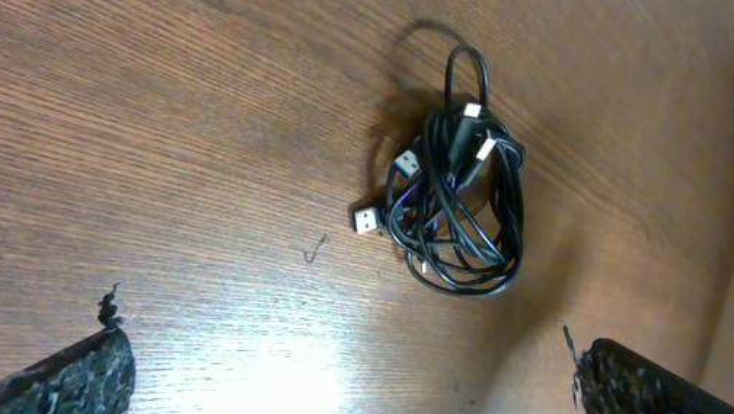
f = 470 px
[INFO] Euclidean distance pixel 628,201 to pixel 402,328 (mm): 309
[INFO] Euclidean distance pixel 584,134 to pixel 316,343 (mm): 281
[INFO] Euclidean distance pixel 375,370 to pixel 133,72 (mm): 209
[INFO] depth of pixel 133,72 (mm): 173
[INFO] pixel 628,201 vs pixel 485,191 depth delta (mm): 155
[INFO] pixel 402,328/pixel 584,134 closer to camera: pixel 402,328
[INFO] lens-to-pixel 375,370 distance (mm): 289
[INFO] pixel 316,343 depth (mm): 255
